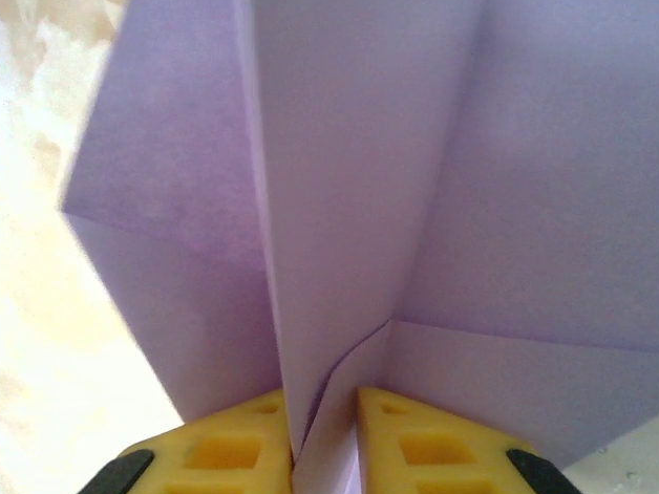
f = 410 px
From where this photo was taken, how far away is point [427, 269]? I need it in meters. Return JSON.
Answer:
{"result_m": 0.087}
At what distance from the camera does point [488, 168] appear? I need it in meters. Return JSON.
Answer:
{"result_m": 0.078}
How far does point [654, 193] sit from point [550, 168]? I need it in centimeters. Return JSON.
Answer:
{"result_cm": 1.8}
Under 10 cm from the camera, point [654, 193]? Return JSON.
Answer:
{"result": true}
